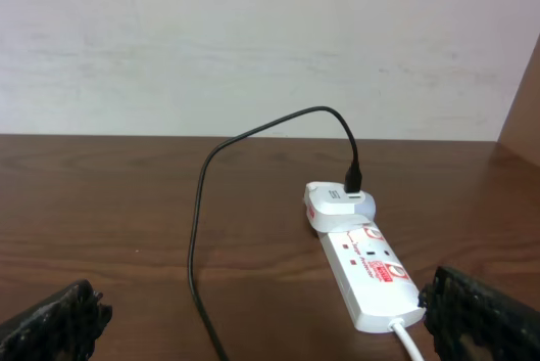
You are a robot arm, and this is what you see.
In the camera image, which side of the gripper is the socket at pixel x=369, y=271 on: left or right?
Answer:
right
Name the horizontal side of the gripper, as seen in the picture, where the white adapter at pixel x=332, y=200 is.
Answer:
right
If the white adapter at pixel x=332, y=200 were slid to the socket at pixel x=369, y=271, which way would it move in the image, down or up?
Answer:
down
